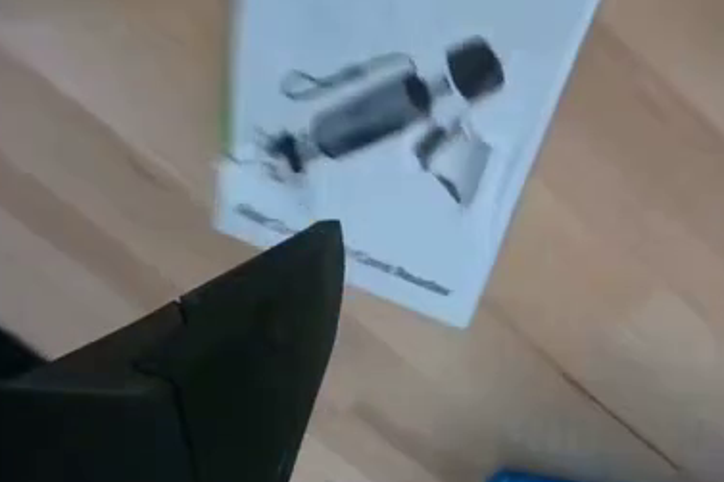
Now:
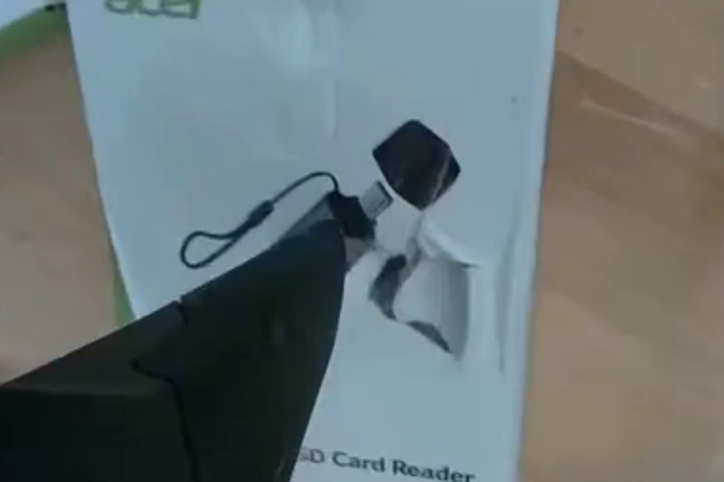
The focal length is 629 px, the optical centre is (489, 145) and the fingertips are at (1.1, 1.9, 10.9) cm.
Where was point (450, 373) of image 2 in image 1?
[455, 216]
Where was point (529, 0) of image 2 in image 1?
out of view
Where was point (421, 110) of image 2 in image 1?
[485, 29]
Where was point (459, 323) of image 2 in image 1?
[472, 185]
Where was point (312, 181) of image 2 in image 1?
[395, 58]
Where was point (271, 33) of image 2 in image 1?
out of view
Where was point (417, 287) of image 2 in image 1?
[450, 153]
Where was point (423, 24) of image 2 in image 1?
out of view
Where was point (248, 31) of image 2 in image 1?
out of view
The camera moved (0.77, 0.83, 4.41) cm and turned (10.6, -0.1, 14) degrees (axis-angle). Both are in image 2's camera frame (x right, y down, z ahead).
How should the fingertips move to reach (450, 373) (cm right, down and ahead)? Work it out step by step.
Same point in image 1: (455, 216)
Lens distortion: small
Without the rotation = (455, 216) rotated by (-10.6, 0.1, -14) degrees = (488, 343)
Parallax in x = 488 - 450 = 38 px
Pixels from centre = 488 - 489 = -1 px
Depth = (focal length * move right - pixels from centre * move ahead) / parallax = (629 * 0.77 - (-1) * 4.41) / 38 = (484.33 - (-4.41)) / 38 = 488.74 / 38 = 12.9 cm
Right of the camera = (x - centre x) * depth / focal length = (450 - 489) * 12.9 / 629 = -0.8 cm
Down from the camera = (y - centre y) * depth / focal length = (373 - 145) * 12.9 / 629 = 4.7 cm
Offset = (right, down, depth) - fingertips = (-0.8, 4.7, 12.9) - (1.1, 1.9, 10.9) = (-1.9, 2.8, 2.0) cm
Between the fingers? no
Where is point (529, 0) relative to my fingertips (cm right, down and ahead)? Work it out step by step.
Same point in image 1: out of view, so can't triangulate
Depth by eye: about 10.3 cm
Right of the camera = (x - centre x) * depth / focal length = (529 - 489) * 10.3 / 629 = 0.7 cm
Down from the camera = (y - centre y) * depth / focal length = (0 - 145) * 10.3 / 629 = -2.4 cm
Offset = (right, down, depth) - fingertips = (0.7, -2.4, 10.3) - (1.1, 1.9, 10.9) = (-0.4, -4.3, -0.6) cm
Between the fingers? no
